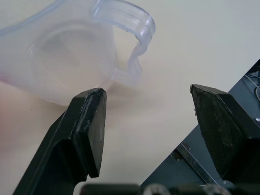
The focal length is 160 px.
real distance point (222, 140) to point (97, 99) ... 57 millimeters.
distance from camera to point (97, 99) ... 75 millimeters.
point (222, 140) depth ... 66 millimeters.
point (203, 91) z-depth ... 84 millimeters.
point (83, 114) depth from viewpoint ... 64 millimeters.
